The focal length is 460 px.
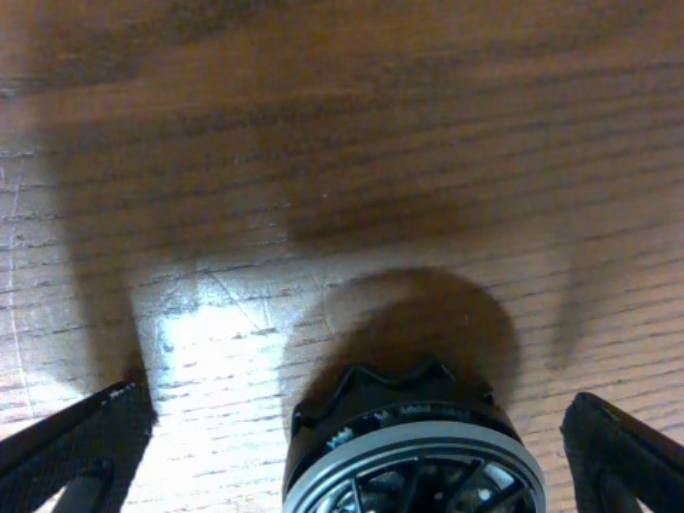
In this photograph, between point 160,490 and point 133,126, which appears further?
point 160,490

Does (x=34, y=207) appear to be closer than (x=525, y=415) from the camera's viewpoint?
Yes

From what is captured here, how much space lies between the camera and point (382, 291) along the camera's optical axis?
0.09m

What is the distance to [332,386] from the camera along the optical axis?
0.327 ft

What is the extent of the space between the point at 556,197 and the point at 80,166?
85 millimetres

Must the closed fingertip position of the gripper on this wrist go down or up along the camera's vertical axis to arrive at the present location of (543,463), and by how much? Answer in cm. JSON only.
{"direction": "down", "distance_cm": 1.8}

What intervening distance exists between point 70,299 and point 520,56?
0.299 feet

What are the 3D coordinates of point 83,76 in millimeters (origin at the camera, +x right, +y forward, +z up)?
(-40, 72, 28)

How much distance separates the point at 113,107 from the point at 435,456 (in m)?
0.08

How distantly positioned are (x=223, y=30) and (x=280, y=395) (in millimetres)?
71

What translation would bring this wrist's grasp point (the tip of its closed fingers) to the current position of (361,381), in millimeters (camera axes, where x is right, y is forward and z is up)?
(2, 2, 8)

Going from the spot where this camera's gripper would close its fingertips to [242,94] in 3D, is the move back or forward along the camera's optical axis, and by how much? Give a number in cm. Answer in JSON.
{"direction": "back", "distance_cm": 2.0}

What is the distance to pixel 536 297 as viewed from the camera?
0.10 metres

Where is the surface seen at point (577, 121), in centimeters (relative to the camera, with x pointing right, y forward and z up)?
(4.2, 8.1, 2.4)

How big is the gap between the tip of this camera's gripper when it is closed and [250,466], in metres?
0.03

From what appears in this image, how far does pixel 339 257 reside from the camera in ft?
0.29

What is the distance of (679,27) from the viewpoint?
7.5 centimetres

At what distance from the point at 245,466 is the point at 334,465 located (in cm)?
3.6

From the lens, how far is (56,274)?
0.09 metres

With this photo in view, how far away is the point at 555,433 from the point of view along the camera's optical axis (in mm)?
111

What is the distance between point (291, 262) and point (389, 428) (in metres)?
0.04

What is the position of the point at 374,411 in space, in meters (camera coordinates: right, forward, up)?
(0.006, 0.085, -0.029)

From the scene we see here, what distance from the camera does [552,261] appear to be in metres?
0.09

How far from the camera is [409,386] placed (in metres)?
0.09

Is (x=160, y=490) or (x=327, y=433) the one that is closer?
(x=327, y=433)
